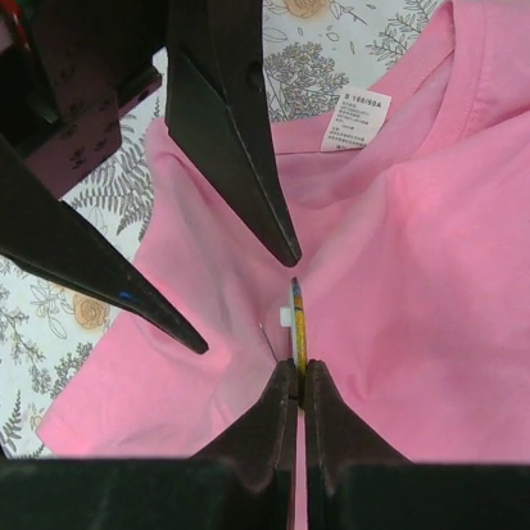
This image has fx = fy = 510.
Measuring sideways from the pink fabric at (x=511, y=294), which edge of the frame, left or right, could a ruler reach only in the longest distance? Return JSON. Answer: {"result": "left"}
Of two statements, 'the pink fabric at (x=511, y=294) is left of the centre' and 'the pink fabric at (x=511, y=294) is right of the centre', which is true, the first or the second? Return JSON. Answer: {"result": "the second"}
